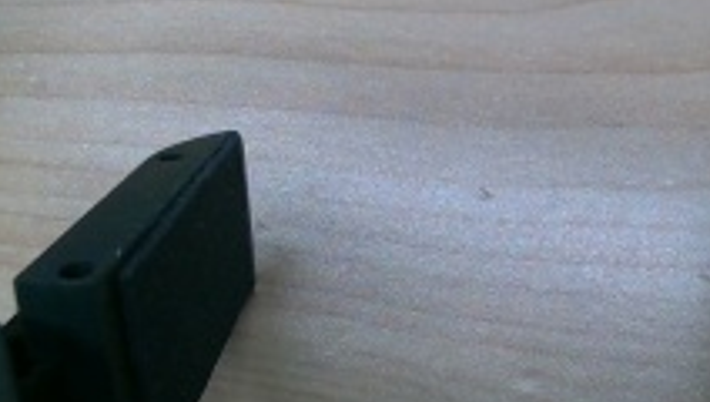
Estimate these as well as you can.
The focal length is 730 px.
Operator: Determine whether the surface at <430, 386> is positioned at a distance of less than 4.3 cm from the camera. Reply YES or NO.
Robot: NO.
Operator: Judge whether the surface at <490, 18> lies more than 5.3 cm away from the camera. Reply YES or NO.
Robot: YES.
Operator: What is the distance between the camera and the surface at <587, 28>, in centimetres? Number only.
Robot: 11.7
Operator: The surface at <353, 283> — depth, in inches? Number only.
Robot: 4.1
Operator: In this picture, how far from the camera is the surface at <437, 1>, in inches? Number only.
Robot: 4.8
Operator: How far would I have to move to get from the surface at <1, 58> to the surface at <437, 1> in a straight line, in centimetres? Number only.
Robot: 7.3
